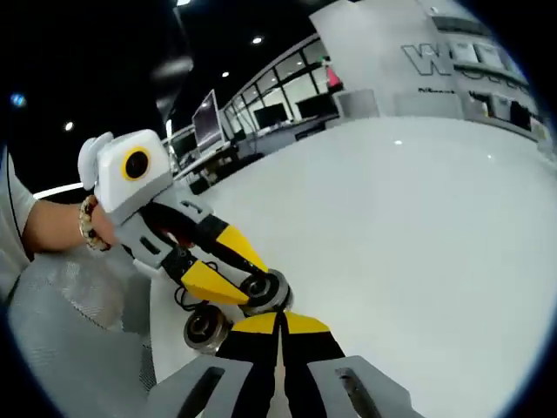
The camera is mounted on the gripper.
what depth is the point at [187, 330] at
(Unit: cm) I'd estimate 11.6 centimetres.
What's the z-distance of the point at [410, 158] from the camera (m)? Estimated at 0.264 metres.
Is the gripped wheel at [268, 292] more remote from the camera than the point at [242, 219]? nope
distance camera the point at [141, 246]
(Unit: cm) 11.3 centimetres, roughly.
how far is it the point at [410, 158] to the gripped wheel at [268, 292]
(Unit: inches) approx 13.1 inches
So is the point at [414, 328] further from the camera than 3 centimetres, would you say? yep
